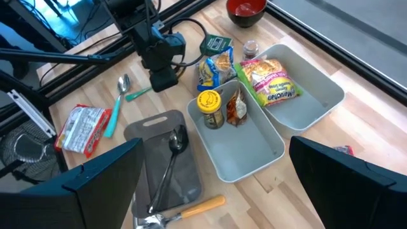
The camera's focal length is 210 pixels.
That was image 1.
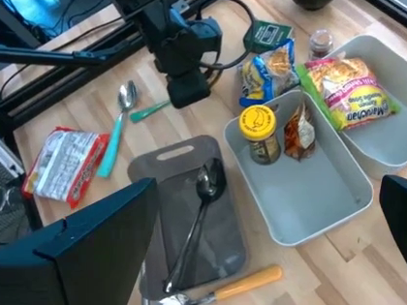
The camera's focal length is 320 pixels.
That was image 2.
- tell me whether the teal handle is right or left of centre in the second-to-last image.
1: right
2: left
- 2
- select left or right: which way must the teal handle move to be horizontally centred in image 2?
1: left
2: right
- 2
